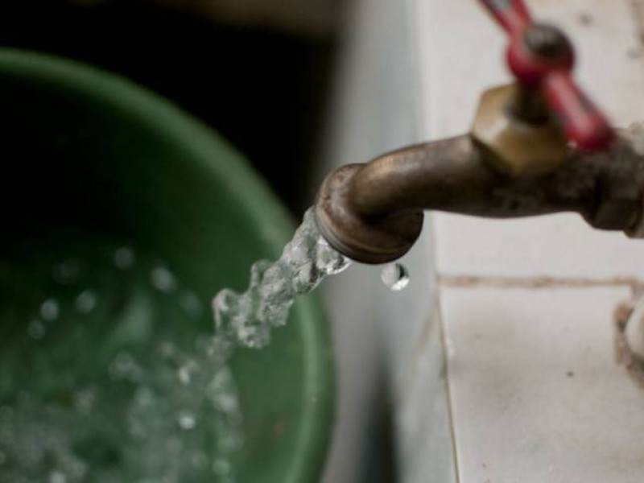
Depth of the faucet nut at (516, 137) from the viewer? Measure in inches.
Around 15 in.
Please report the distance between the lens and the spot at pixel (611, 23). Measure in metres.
Around 0.55 m.
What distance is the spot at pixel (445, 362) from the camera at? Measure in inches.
I'd say 19 in.
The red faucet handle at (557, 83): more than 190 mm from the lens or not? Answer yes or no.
yes
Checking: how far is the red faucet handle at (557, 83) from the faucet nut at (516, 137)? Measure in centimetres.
It comes to 3 cm.
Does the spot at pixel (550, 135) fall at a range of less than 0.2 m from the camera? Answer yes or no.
no
